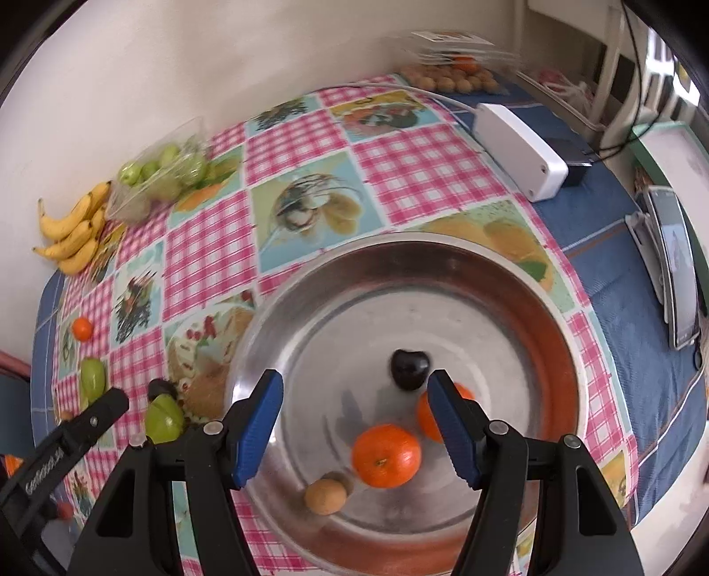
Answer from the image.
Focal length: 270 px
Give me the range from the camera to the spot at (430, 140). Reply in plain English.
The spot at (430, 140) sits about 0.25 m away.
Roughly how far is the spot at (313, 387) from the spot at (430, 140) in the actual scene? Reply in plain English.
Roughly 0.27 m in a straight line.
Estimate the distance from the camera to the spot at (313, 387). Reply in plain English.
Approximately 0.18 m.
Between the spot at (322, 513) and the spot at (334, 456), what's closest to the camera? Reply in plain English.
Closer: the spot at (322, 513)
